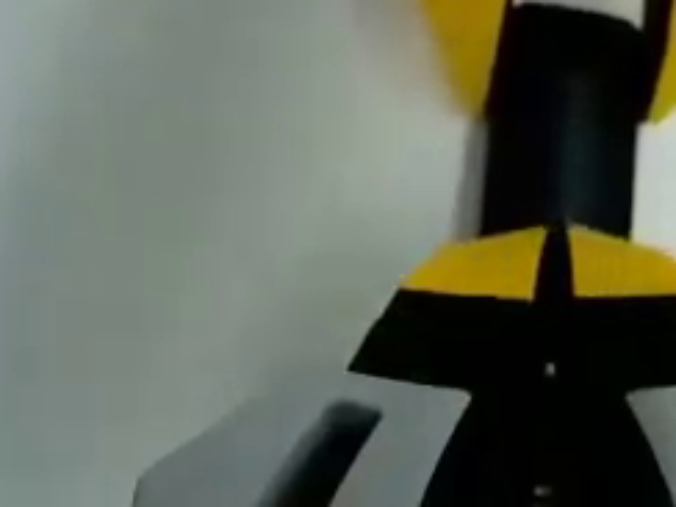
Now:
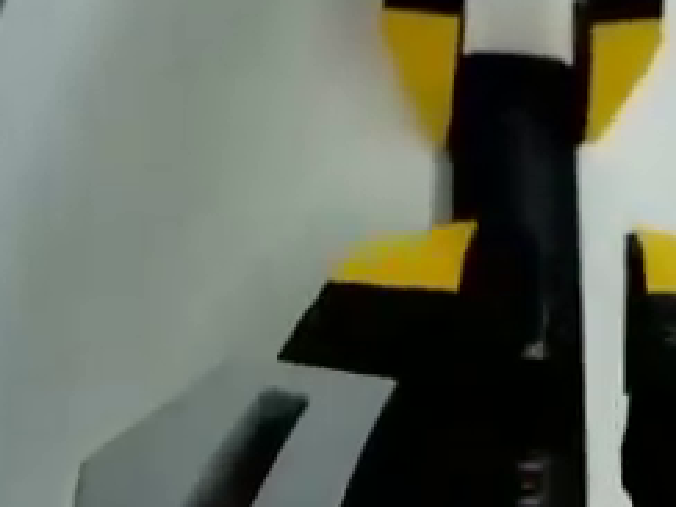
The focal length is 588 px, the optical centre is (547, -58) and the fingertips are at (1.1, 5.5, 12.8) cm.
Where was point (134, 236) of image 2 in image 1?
[135, 205]
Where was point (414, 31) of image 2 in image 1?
out of view
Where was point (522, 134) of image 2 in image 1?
[573, 101]
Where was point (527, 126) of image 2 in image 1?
[581, 93]
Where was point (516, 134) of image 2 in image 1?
[566, 101]
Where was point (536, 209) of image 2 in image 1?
[582, 188]
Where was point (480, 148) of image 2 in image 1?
[523, 113]
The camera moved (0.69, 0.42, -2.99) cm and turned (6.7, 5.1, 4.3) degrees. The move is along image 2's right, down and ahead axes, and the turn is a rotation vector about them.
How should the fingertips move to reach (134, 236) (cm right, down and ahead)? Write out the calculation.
Same point in image 1: (135, 205)
Lens distortion: noticeable, but triangulation still works here
With the camera's turn undone = (135, 205) rotated by (-6.7, -5.1, -4.3) degrees = (46, 354)
Shift in y = 354 − 236 = 118 px
Pixels from centre = 354 − (-58) = 412 px
Depth = (focal length × move down − pixels from centre × move ahead) ÷ shift = (588 × 0.42 − 412 × (-2.99)) ÷ 118 = (246.96 − (-1231.88)) ÷ 118 = 1478.84 ÷ 118 = 12.5 cm
Right of the camera ≈ -12.2 cm
Down from the camera ≈ 8.7 cm
Offset = (right, down, depth) − fingertips = (-12.2, 8.7, 12.5) − (1.1, 5.5, 12.8) = (-13.3, 3.2, -0.3) cm
Between the fingers? no
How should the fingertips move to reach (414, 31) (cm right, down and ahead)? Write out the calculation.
Same point in image 1: out of view, so can't triangulate
Depth ≈ 15.2 cm
Right of the camera = (x − centre x) × depth ÷ focal length = (414 − 547) × 15.2 ÷ 588 = -3.4 cm
Down from the camera = (y − centre y) × depth ÷ focal length = (31 − (-58)) × 15.2 ÷ 588 = 2.3 cm
Offset = (right, down, depth) − fingertips = (-3.4, 2.3, 15.2) − (1.1, 5.5, 12.8) = (-4.5, -3.2, 2.4) cm
Between the fingers? no
